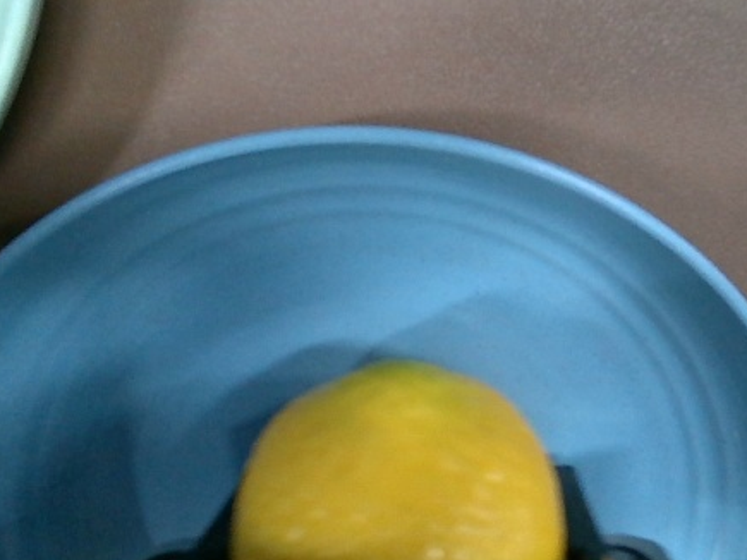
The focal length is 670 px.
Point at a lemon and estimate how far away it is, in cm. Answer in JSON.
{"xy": [400, 528], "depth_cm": 9.9}
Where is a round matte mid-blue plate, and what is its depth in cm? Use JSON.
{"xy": [91, 395], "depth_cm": 13.8}
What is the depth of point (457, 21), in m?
0.13
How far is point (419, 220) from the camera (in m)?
0.13
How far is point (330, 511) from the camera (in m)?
0.10
